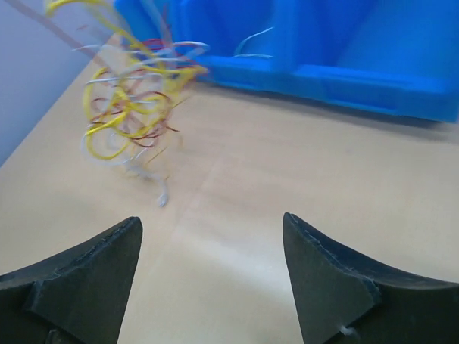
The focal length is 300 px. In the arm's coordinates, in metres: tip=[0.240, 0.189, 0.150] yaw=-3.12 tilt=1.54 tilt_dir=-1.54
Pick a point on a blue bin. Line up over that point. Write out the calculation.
Blue bin: at (377, 56)
Going straight down, the gripper lands at: (285, 296)
Offset right in the picture: about 0.142 m
Offset up in the picture: about 0.232 m
Picture right, in the arm's axes = (cos(yaw), sin(yaw)) = (cos(-3.12), sin(-3.12)) = (-1.000, -0.022)
Picture up, in the arm's axes = (-sin(yaw), cos(yaw)) = (0.022, -1.000)
Move = offset right * picture right + offset up * picture up = 0.142 * (-1.000, -0.022) + 0.232 * (0.022, -1.000) = (-0.137, -0.235) m
Goal = tip + move = (0.240, 0.189) + (-0.137, -0.235) = (0.103, -0.046) m
Distance to move = sqrt((-0.137)^2 + (-0.235)^2) = 0.272 m
Lined up to begin with (within 0.02 m)? 0.272 >= 0.02, so no
